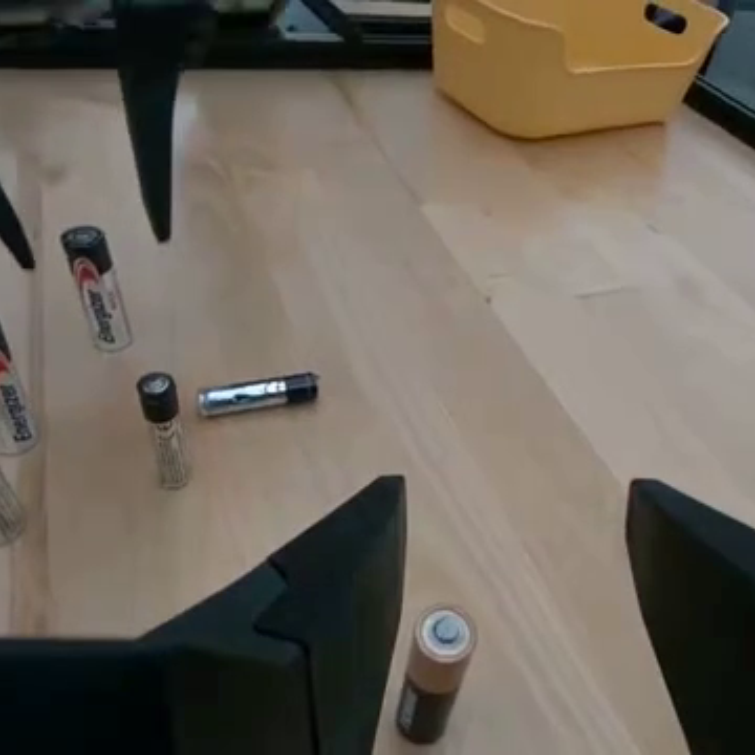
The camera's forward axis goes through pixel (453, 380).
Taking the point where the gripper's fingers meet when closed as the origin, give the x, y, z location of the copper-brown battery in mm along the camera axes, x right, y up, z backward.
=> [-13, -35, -38]
